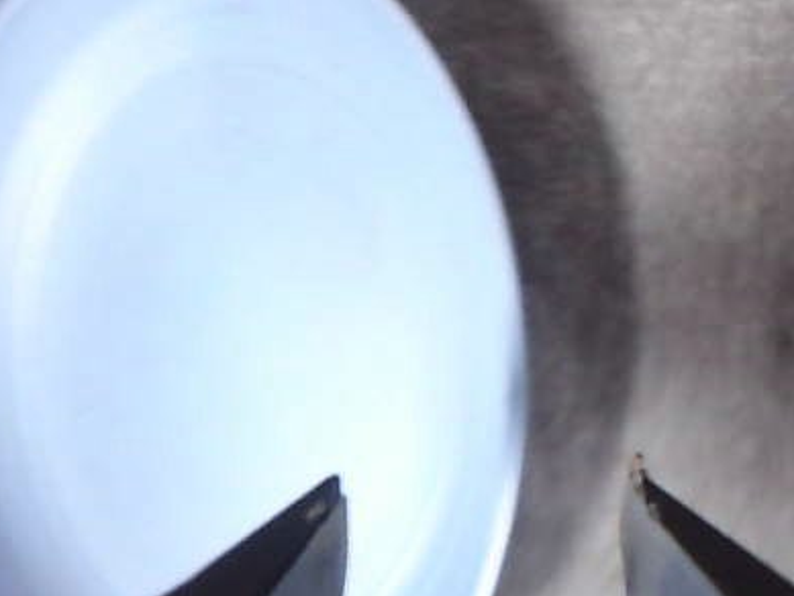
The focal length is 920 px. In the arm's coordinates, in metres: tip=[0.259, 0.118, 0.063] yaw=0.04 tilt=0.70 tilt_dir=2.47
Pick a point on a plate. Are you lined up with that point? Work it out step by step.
Plate: pixel (205, 262)
Spot straight below the gripper: (645, 500)
Gap right in the image ≈ -0.109 m
Gap up in the image ≈ 0.049 m
Image right, in the arm's axes = (cos(yaw), sin(yaw)) = (cos(0.04), sin(0.04)) = (0.999, 0.040)
Image up, in the arm's axes = (-sin(yaw), cos(yaw)) = (-0.040, 0.999)
Move = gap right × image right + gap up × image up = -0.109 × (0.999, 0.040) + 0.049 × (-0.040, 0.999) = (-0.111, 0.045) m
Goal = tip + move = (0.259, 0.118) + (-0.111, 0.045) = (0.148, 0.163) m
Length of the move = √((-0.111)² + 0.045²) = 0.120 m
Lined up (within 0.02 m)? 0.120 ≥ 0.02, so no
